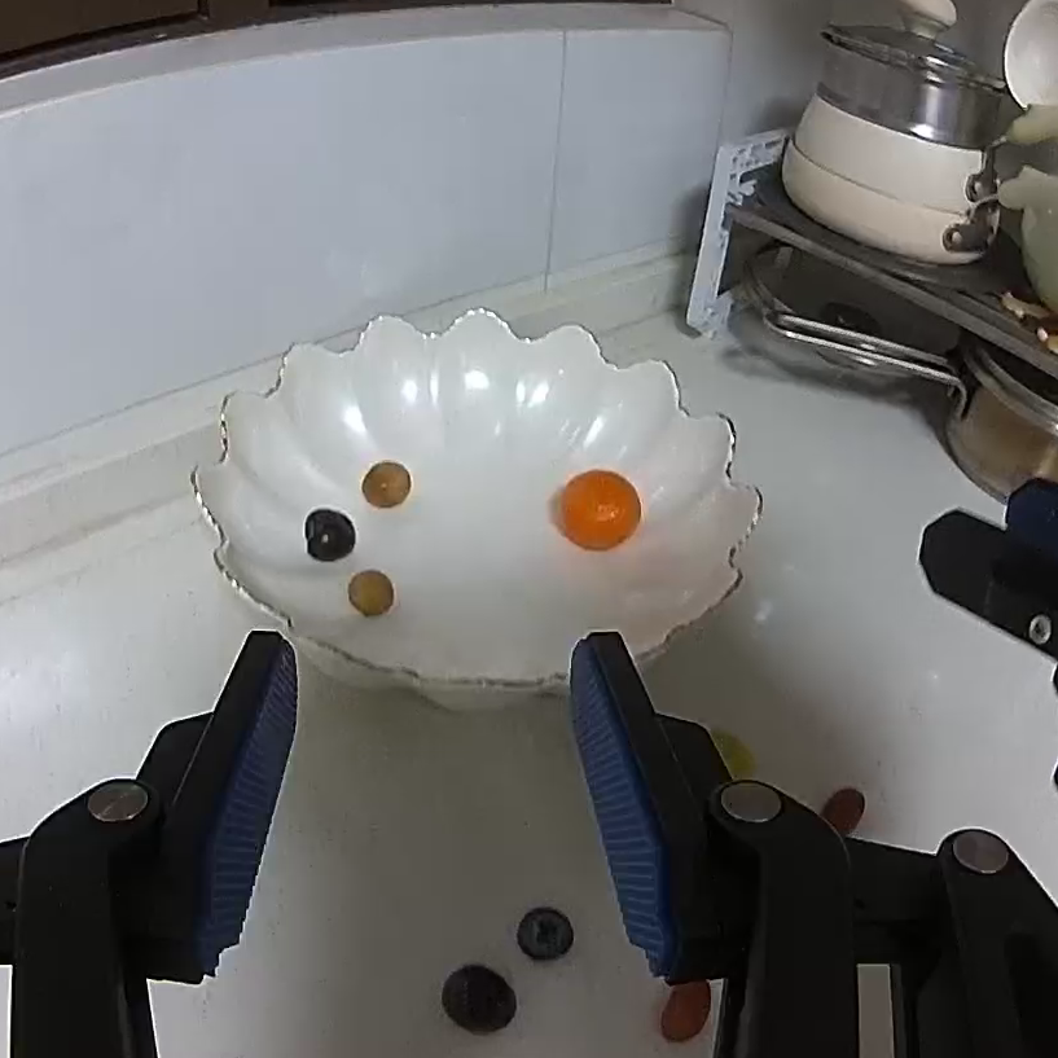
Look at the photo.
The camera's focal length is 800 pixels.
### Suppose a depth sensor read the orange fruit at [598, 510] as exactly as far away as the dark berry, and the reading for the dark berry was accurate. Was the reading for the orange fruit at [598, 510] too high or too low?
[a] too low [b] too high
a

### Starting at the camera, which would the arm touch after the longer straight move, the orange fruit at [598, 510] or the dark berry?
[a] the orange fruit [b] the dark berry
a

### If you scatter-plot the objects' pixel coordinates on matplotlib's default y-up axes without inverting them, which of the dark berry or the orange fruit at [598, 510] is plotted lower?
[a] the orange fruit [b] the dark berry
a

